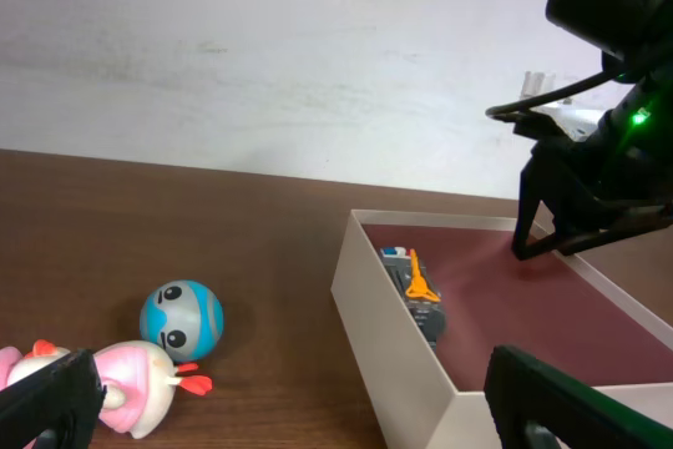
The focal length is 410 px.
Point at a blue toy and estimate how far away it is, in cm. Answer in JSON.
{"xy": [181, 323], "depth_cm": 27.0}
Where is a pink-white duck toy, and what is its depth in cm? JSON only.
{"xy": [137, 369], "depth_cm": 23.4}
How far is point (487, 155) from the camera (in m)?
0.656
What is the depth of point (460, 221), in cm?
39.1
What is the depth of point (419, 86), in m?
0.587
